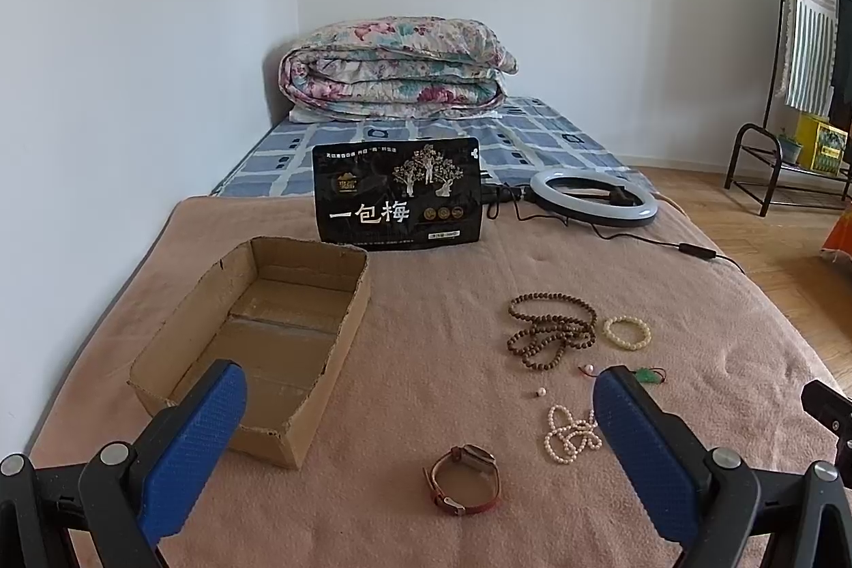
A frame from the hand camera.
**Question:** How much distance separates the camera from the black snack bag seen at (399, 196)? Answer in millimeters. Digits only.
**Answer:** 588

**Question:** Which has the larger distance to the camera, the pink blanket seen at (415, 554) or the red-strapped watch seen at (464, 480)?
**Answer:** red-strapped watch

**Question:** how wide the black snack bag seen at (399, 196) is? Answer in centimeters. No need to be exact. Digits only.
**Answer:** 15

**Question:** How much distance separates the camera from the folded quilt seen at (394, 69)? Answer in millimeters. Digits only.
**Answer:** 1222

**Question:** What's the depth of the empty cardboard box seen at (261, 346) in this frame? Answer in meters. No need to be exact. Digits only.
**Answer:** 0.42

